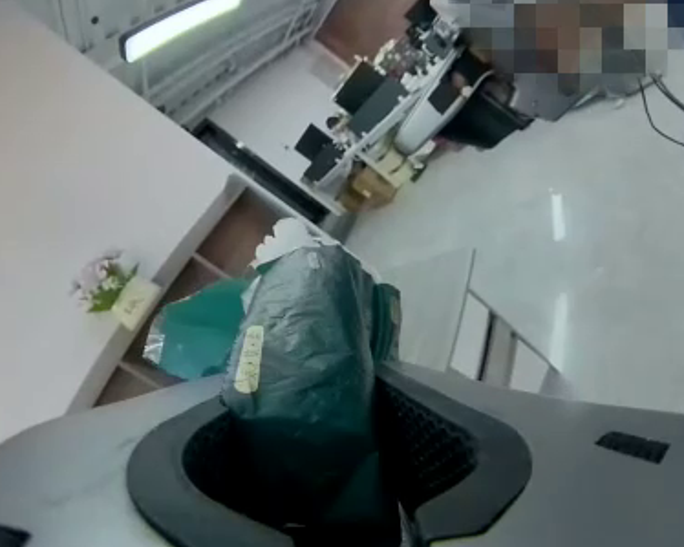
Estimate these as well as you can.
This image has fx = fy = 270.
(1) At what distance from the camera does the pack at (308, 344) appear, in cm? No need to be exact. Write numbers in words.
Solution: Nine centimetres
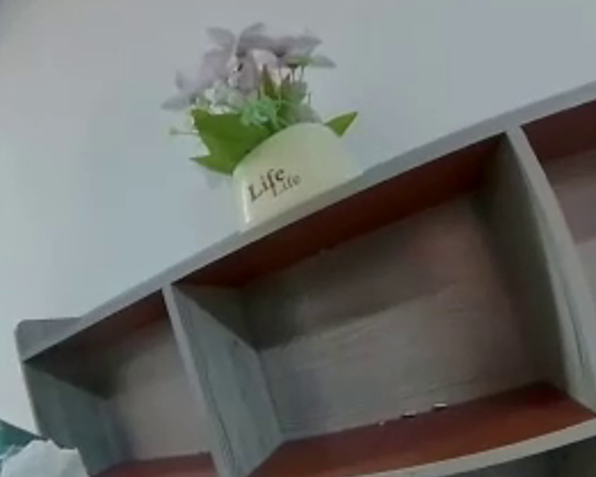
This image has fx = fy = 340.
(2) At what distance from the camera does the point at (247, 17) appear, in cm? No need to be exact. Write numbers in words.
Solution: Fifty centimetres
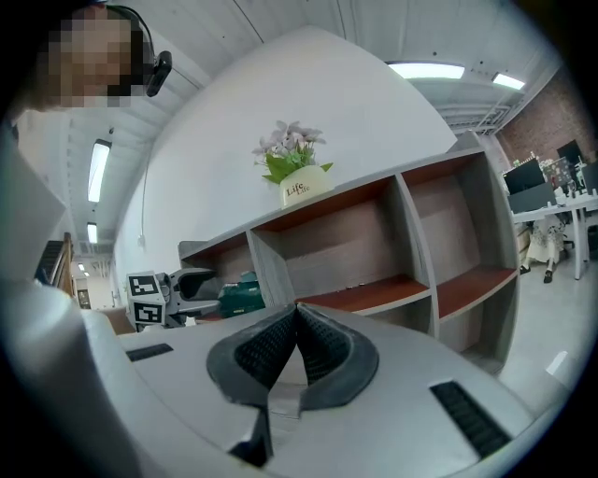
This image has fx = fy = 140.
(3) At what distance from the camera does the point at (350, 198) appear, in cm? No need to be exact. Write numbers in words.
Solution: Twenty-eight centimetres
